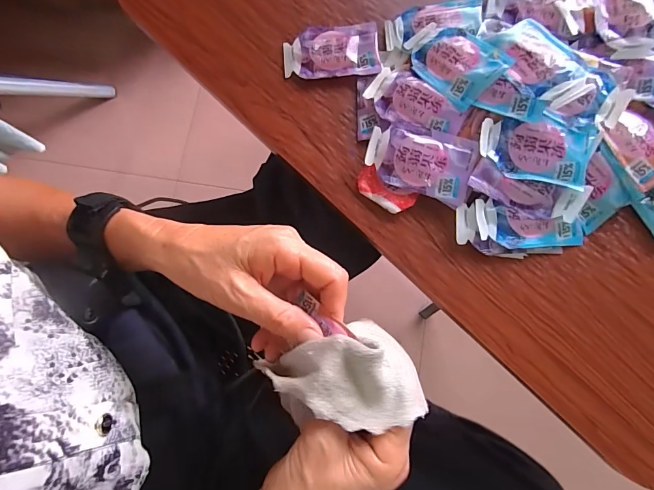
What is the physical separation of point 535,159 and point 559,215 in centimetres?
4.4

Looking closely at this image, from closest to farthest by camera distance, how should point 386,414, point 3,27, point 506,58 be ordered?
point 386,414 < point 506,58 < point 3,27

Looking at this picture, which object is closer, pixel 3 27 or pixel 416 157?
pixel 416 157

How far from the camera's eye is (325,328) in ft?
0.760

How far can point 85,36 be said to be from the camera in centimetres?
90.6

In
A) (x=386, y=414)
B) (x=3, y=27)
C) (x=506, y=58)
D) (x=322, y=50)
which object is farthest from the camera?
(x=3, y=27)

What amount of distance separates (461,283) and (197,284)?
0.598 ft

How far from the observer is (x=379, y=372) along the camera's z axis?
20.5cm

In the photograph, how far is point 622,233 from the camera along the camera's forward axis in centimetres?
27.4

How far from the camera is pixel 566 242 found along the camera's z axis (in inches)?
10.66

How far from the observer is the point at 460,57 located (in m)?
0.277

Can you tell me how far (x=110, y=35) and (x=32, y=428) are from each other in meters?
1.017

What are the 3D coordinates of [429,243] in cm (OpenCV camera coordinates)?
(7.7, -0.1, 27.8)

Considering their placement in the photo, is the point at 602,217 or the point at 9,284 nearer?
the point at 9,284

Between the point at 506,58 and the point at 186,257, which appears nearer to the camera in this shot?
the point at 186,257

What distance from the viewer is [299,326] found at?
0.225 m

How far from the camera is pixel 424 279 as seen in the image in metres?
0.273

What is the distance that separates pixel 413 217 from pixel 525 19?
0.170m

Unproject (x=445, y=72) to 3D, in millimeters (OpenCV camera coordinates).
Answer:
(88, -130, 278)

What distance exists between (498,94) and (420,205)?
0.310ft

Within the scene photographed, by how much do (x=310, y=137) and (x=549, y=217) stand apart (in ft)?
0.615

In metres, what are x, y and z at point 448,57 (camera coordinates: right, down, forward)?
(0.091, -0.142, 0.280)

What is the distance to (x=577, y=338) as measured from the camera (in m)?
0.264
